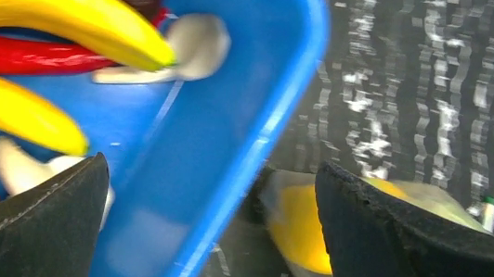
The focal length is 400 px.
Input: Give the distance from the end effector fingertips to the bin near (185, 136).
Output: Around 14.7 centimetres
